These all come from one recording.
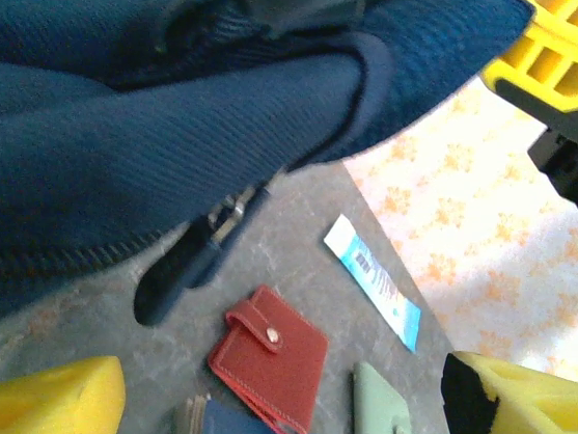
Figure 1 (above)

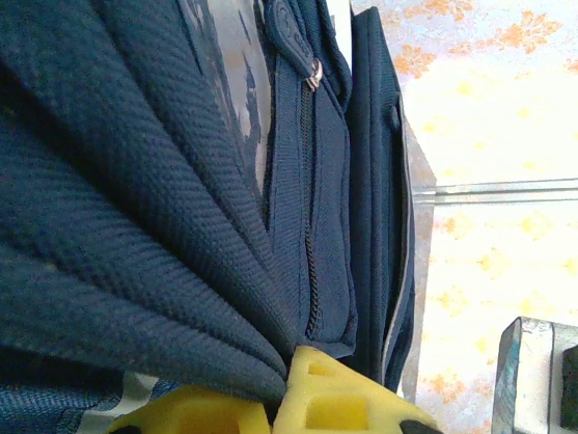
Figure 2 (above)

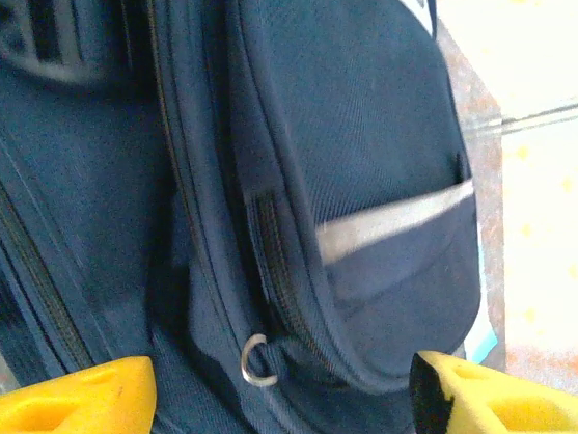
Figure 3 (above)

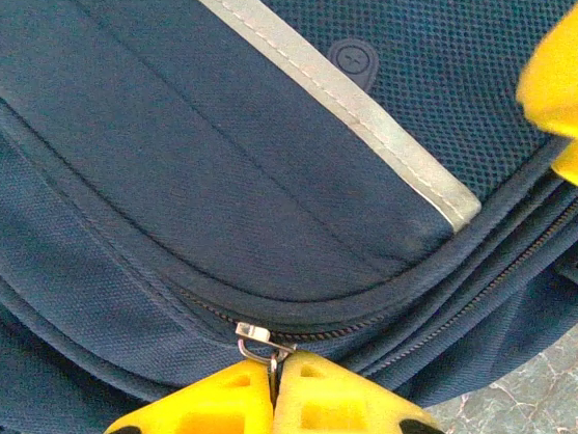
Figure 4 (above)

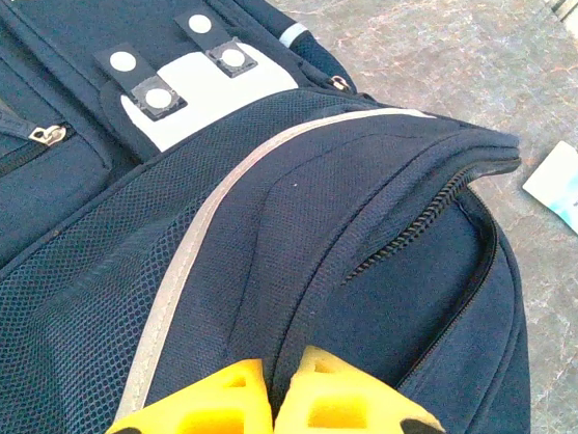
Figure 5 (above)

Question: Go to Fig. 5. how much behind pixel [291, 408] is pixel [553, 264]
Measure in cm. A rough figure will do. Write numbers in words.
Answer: Thirty-one centimetres.

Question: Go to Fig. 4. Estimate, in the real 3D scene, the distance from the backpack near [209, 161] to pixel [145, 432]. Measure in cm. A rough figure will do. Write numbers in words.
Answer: Six centimetres.

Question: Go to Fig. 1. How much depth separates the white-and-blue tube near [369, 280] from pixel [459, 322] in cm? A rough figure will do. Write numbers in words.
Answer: Seventeen centimetres.

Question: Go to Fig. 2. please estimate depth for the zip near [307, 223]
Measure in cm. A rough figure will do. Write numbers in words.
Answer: Fifteen centimetres.

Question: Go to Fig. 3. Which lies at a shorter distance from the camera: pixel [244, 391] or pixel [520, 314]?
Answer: Pixel [244, 391].

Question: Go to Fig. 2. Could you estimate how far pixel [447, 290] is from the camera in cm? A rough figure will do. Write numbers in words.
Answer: Seventy-four centimetres.

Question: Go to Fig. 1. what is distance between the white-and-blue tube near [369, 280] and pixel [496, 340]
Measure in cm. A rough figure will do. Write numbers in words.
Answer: Twenty-nine centimetres.

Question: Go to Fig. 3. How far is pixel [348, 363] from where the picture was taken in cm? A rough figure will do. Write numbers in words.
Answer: Eleven centimetres.

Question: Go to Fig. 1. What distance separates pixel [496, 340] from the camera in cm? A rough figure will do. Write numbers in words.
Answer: Sixty-three centimetres.

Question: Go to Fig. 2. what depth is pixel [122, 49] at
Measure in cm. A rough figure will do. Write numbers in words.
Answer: Five centimetres.

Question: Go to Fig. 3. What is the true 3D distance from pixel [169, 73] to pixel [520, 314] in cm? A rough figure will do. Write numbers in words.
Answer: Seventy-four centimetres.

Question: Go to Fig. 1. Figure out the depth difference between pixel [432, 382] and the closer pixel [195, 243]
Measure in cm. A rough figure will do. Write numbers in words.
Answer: Thirty-nine centimetres.

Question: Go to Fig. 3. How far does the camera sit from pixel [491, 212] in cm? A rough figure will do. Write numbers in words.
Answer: Sixty-three centimetres.

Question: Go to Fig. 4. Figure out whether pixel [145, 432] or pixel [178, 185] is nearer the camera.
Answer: Pixel [145, 432].

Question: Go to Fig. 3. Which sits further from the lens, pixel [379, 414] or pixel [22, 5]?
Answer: Pixel [379, 414].

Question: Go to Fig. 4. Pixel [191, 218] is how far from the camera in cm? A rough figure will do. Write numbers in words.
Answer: Ten centimetres.

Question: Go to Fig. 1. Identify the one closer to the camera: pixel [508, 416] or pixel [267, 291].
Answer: Pixel [508, 416].

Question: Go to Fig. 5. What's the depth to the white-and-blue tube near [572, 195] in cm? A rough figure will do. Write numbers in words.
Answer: Forty centimetres.

